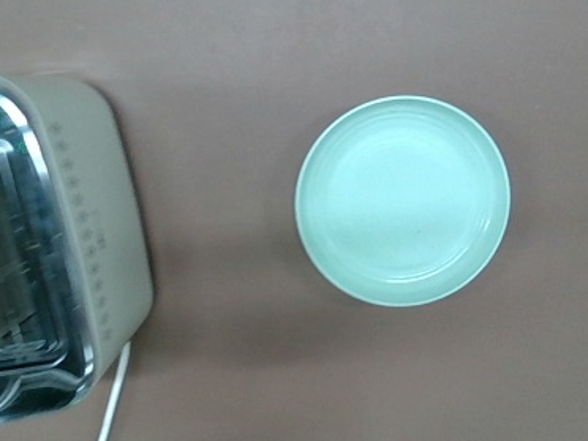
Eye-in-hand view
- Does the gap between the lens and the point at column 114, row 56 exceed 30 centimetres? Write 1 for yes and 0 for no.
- 1
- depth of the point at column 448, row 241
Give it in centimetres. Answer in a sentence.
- In camera coordinates, the point at column 448, row 241 has a depth of 59.0 centimetres.
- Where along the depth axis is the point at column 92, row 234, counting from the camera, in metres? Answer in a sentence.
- The point at column 92, row 234 is at a depth of 0.467 metres.
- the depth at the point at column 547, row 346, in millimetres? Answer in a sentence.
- The depth of the point at column 547, row 346 is 616 millimetres.
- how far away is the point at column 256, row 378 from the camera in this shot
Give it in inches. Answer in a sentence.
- Measured from the camera, the point at column 256, row 378 is 25.0 inches away.
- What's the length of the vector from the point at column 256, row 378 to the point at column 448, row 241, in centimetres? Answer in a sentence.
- Going straight from the point at column 256, row 378 to the point at column 448, row 241 covers 24.0 centimetres.
